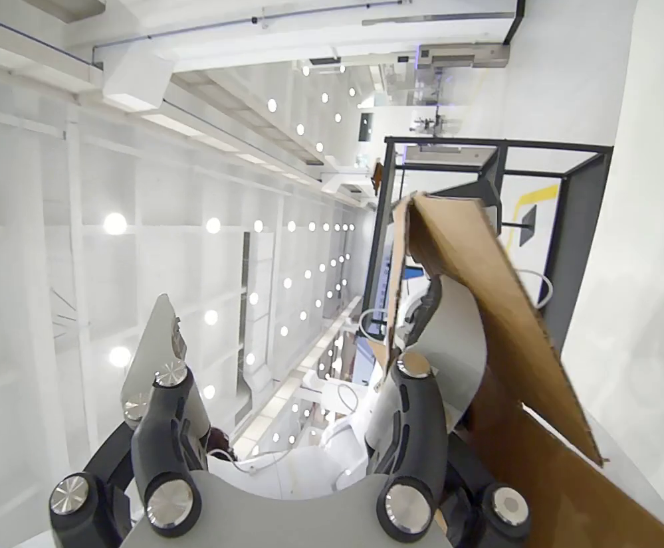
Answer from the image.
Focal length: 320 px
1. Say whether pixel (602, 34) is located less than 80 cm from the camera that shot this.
nope
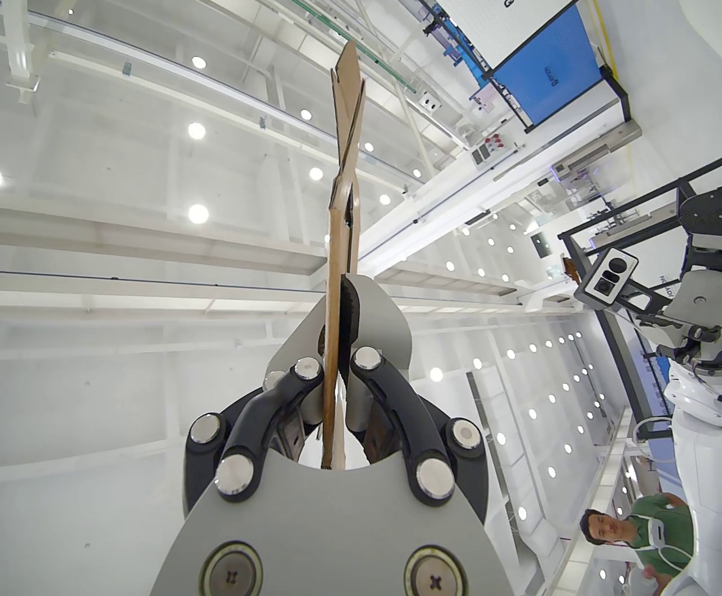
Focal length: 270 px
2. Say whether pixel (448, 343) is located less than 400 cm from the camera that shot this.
nope
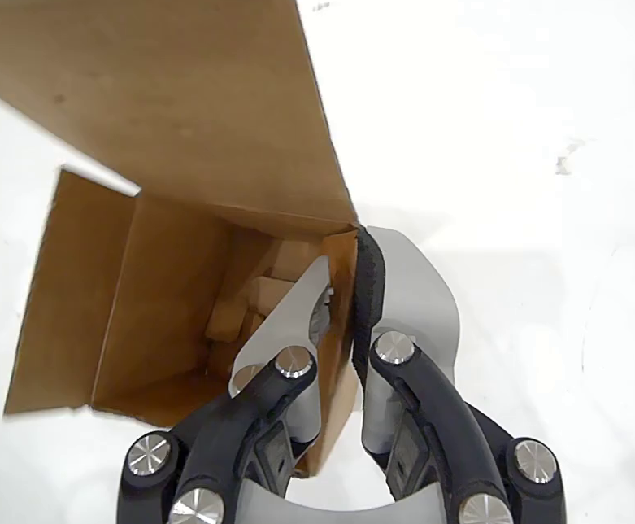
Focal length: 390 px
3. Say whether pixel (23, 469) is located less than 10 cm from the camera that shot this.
nope
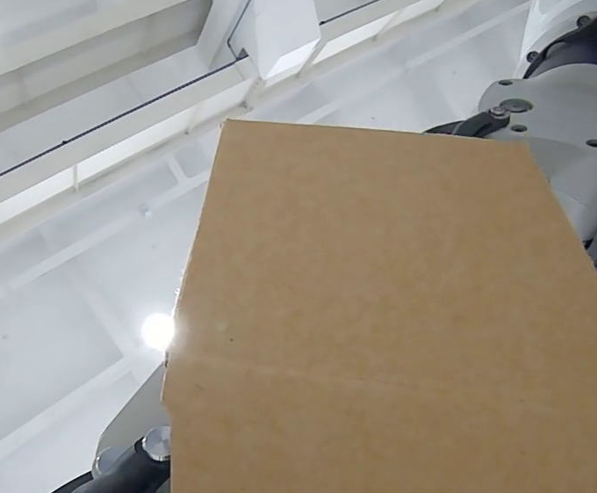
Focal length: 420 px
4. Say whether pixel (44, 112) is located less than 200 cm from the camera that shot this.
nope
